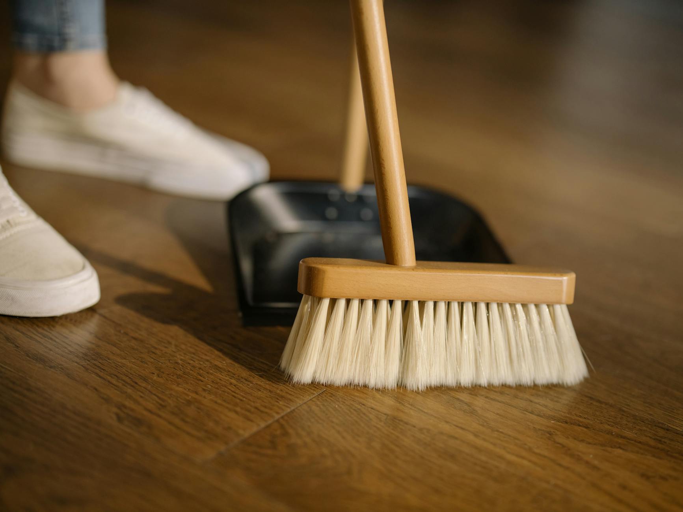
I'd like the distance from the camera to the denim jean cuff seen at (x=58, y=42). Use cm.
The camera sees the denim jean cuff seen at (x=58, y=42) at a depth of 125.1 cm.
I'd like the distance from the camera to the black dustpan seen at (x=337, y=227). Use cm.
The camera sees the black dustpan seen at (x=337, y=227) at a depth of 125.0 cm.
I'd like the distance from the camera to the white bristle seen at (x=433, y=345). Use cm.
The camera sees the white bristle seen at (x=433, y=345) at a depth of 92.1 cm.
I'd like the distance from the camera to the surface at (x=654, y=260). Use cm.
The camera sees the surface at (x=654, y=260) at a depth of 125.5 cm.
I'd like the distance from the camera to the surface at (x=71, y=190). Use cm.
The camera sees the surface at (x=71, y=190) at a depth of 125.7 cm.
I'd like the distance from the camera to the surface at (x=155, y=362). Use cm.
The camera sees the surface at (x=155, y=362) at a depth of 93.3 cm.
